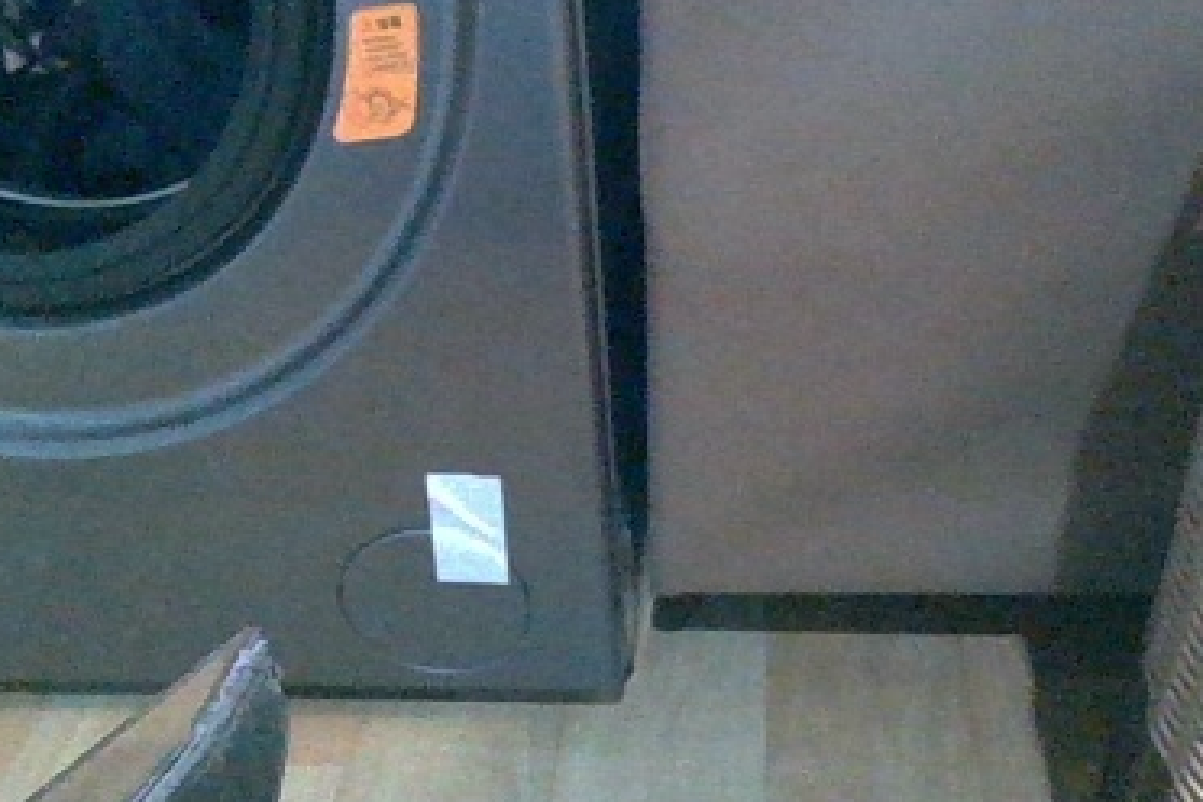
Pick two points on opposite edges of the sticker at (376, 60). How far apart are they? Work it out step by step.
Actual size ≈ 6.0 cm
Edge pixels: (376, 8), (376, 140)
Size in pixels = 140 - 8 = 132 px
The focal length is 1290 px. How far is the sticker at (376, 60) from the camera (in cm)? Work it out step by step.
Depth = focal length · actual size / size in pixels = 1290 · 6.0 / 132 = 58.6 cm
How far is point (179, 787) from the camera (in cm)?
8.2
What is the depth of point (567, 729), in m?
0.75
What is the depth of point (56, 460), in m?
0.70
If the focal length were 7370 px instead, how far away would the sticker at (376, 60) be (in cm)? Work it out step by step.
Depth = focal length · actual size / size in pixels = 7370 · 6.0 / 132 = 335.0 cm
